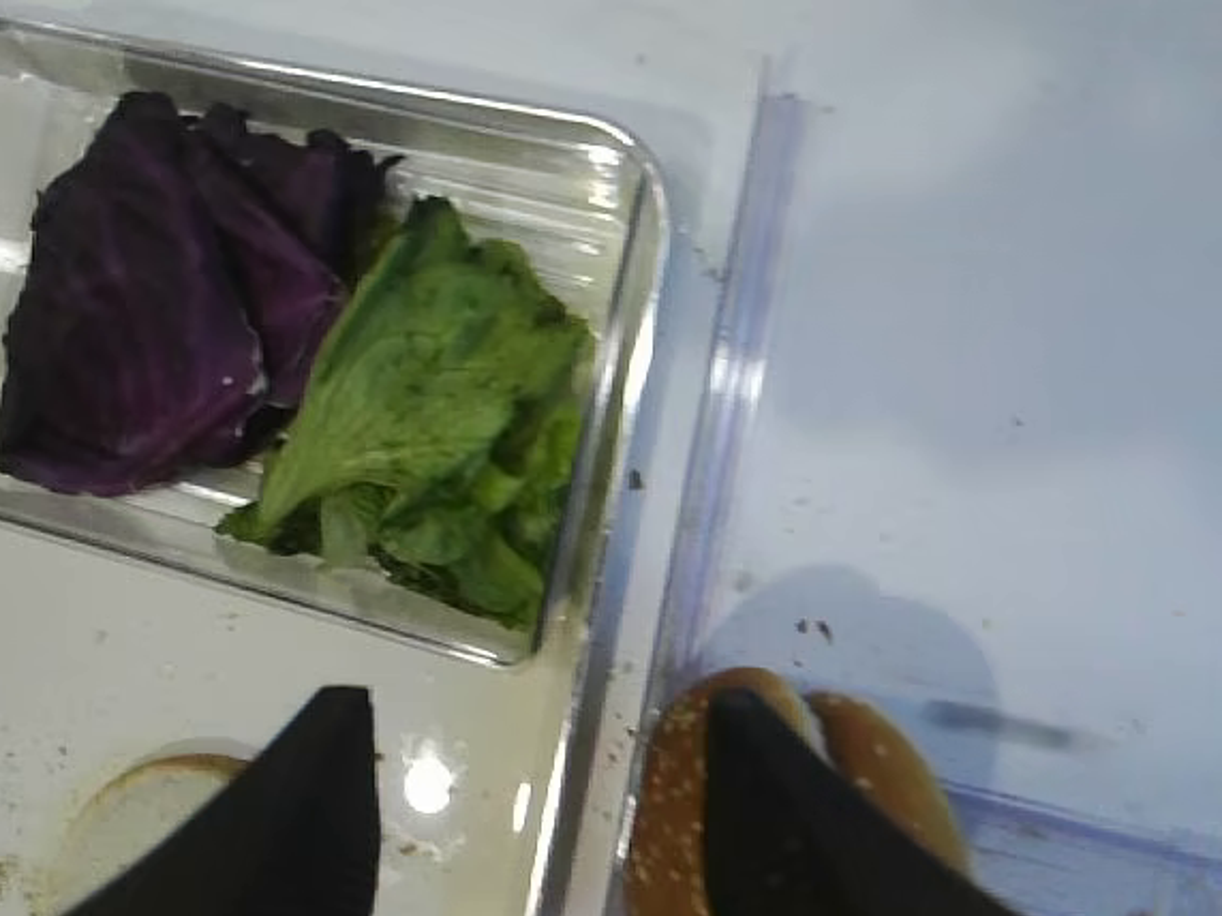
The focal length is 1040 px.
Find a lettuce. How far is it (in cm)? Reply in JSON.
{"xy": [433, 409], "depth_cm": 27.7}
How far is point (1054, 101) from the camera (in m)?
0.290
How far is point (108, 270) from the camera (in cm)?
28.8
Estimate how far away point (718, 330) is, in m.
0.303
